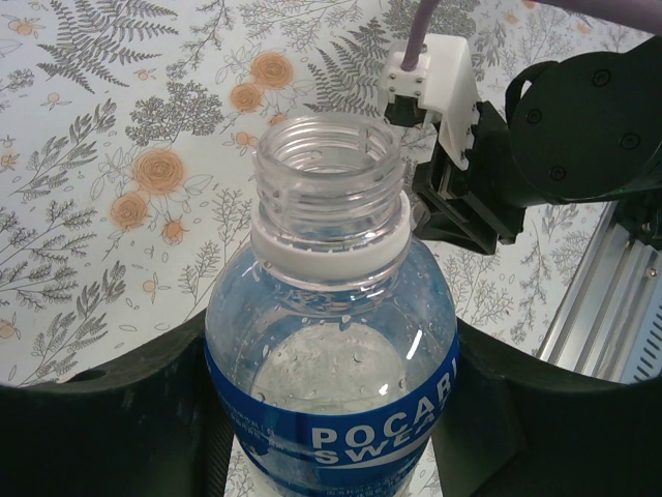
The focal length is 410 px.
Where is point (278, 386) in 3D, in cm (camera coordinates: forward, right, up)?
(9.1, -1.1, -3.1)

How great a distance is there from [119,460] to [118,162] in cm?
32.4

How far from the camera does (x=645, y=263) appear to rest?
452 mm

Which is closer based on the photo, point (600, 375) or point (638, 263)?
point (600, 375)

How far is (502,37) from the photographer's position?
1.561 feet

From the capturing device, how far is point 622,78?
0.498 feet

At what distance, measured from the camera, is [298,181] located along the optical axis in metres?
0.08

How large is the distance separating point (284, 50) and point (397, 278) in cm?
36.8

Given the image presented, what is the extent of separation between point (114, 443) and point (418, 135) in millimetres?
401

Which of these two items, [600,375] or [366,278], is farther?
[600,375]

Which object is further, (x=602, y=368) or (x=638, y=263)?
(x=638, y=263)

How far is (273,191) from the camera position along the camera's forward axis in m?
0.09

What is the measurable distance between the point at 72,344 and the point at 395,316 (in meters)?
0.29

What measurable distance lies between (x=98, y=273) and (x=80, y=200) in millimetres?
62

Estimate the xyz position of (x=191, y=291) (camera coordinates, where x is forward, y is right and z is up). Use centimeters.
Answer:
(32.7, -10.9, -3.4)

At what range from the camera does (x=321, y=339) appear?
0.09 meters

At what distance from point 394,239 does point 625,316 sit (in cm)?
46.0

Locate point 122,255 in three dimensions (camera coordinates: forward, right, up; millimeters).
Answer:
(320, -163, -5)

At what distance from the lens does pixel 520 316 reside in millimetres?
397

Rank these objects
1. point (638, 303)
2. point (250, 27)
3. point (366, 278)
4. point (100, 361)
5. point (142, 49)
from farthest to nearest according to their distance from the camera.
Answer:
point (638, 303)
point (250, 27)
point (142, 49)
point (100, 361)
point (366, 278)

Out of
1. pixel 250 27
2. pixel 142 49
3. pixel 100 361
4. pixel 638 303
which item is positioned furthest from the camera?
pixel 638 303

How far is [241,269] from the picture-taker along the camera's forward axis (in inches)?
4.18

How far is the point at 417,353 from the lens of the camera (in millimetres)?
93
